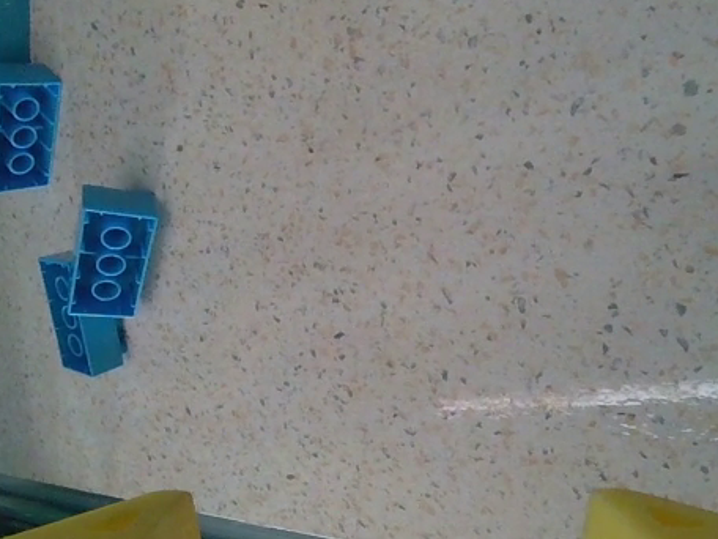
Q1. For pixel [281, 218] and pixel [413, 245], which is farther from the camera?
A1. pixel [281, 218]

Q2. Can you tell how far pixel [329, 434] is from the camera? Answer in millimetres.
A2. 263 millimeters

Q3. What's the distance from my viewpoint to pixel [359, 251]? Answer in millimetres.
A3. 228 millimeters

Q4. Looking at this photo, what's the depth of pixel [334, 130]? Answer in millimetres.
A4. 221 millimeters

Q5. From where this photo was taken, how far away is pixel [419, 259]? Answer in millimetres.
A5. 213 millimeters

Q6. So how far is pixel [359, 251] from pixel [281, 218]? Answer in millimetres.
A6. 40 millimeters

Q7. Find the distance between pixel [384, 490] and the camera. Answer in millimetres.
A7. 251 millimeters

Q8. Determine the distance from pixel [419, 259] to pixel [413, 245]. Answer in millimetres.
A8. 5 millimeters

